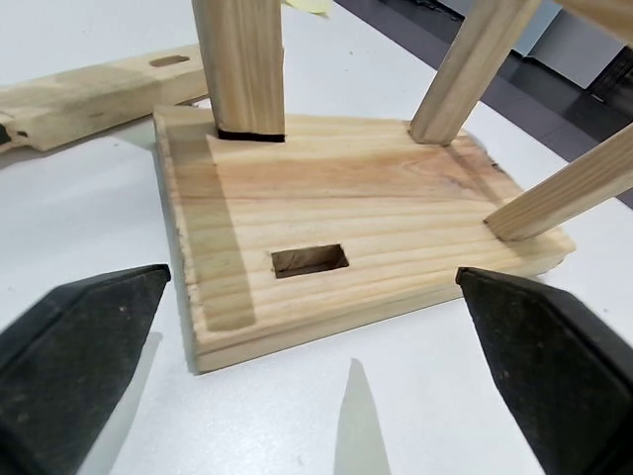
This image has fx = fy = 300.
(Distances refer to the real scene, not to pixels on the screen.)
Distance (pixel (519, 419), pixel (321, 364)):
3 inches
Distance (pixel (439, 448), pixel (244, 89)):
7 inches
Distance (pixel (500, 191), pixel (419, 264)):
5 inches
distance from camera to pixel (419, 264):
6 inches
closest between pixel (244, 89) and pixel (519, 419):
pixel (519, 419)
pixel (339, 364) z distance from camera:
5 inches
